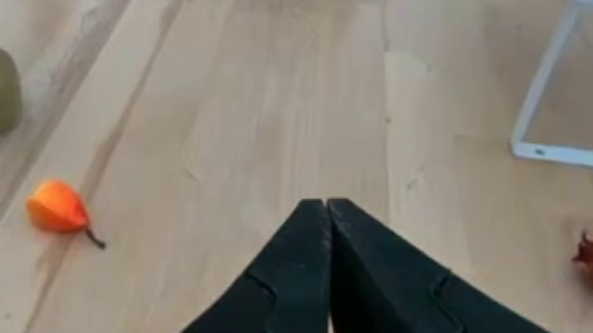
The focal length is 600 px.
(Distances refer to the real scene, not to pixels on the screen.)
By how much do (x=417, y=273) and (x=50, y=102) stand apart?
411mm

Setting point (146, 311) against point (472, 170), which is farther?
point (472, 170)

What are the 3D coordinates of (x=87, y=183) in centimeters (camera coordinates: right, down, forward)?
(-13.5, 1.0, 37.9)

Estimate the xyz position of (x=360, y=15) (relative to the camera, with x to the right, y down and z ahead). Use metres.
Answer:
(0.058, -0.141, 0.549)

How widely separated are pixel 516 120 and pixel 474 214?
111 millimetres

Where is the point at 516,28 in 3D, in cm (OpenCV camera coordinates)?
(20.3, -12.9, 55.5)

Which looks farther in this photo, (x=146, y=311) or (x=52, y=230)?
(x=52, y=230)

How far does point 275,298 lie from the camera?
69mm

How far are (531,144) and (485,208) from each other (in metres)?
0.082

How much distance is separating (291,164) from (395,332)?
34.0 centimetres

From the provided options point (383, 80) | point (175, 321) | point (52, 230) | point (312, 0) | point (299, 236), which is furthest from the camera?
point (312, 0)

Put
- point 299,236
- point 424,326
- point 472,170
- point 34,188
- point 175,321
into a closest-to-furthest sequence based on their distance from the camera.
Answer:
point 424,326 < point 299,236 < point 175,321 < point 34,188 < point 472,170

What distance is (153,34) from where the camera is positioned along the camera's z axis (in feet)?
1.653

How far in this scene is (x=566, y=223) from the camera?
39.1cm

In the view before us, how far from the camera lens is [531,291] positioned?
1.155 feet

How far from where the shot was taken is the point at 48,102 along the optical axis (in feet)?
1.415

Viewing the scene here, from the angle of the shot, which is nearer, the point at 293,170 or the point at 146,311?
the point at 146,311

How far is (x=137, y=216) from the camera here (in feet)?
1.196

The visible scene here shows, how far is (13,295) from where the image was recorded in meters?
0.319

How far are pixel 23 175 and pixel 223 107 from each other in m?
0.148

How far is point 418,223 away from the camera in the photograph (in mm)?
380

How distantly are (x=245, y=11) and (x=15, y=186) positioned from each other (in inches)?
10.42

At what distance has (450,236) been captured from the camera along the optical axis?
37.5 centimetres
